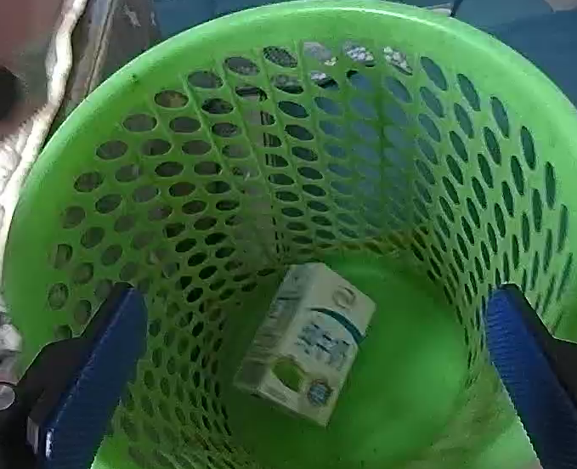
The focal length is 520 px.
depth excess of the milk carton at (307, 344) over the green basket at (480, 36): 15.0 centimetres
d(the milk carton at (307, 344), the spot at (169, 136)): 18.2 centimetres
nearer of the spot at (169, 136) and the spot at (86, 141): the spot at (86, 141)
closer to viewer the spot at (409, 246) vs the spot at (61, 207): the spot at (61, 207)
distance camera to the spot at (105, 214): 27.8 centimetres
